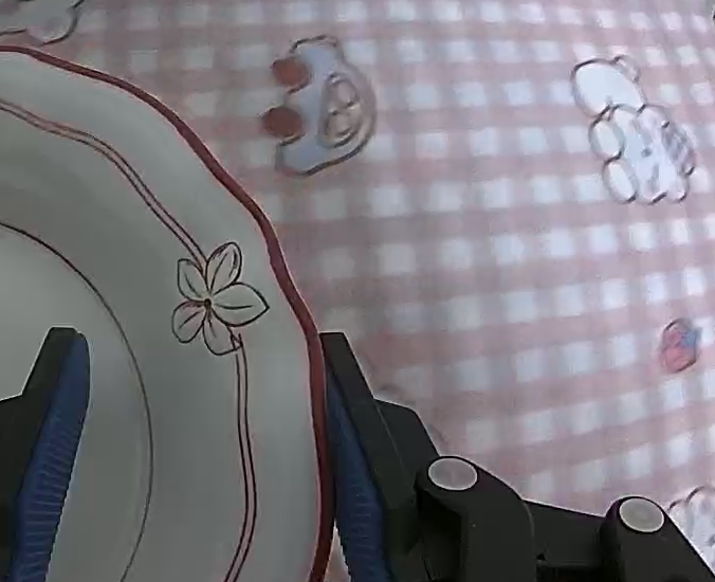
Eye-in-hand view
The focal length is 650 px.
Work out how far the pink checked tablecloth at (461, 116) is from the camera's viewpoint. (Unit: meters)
It's 0.280 m away.
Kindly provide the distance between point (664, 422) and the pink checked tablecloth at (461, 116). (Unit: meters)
My estimate is 0.163 m.
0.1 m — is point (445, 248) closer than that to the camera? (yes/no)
no
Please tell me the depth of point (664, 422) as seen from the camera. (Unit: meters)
It's about 0.260 m away.
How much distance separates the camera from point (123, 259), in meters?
I'd say 0.126 m.
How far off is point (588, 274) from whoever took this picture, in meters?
Approximately 0.271 m.
